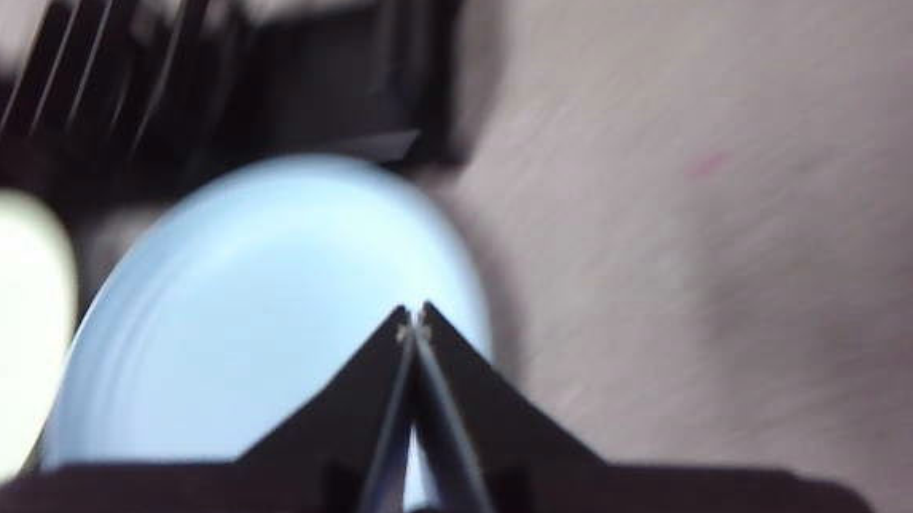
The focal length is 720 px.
Should the TCP slide left or right to align with the blue plate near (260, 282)?
a. left
b. right
a.

Is the gripper going to be short of the blue plate even after moving 30 cm in the direction it points?
a. No
b. Yes
a.

